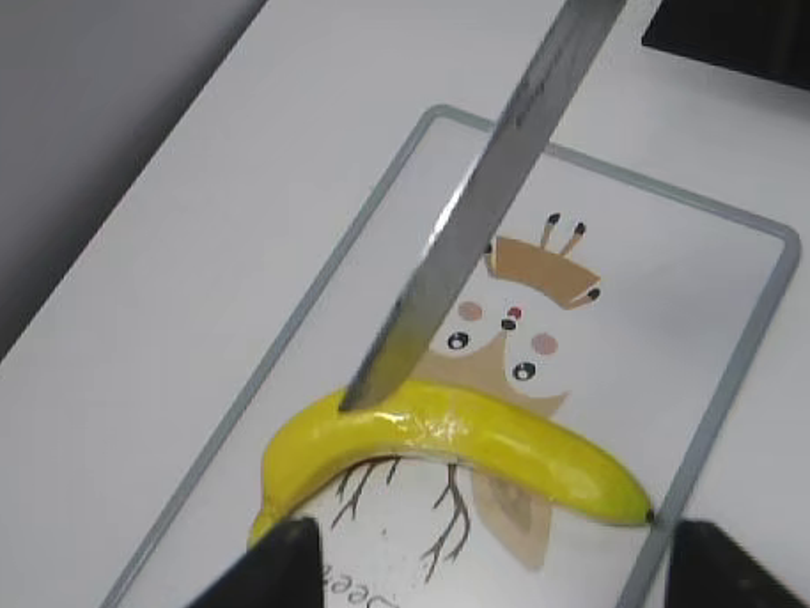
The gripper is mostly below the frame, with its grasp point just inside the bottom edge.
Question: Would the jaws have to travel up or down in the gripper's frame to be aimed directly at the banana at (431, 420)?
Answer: down

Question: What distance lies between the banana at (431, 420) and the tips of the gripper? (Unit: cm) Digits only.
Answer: 26.4

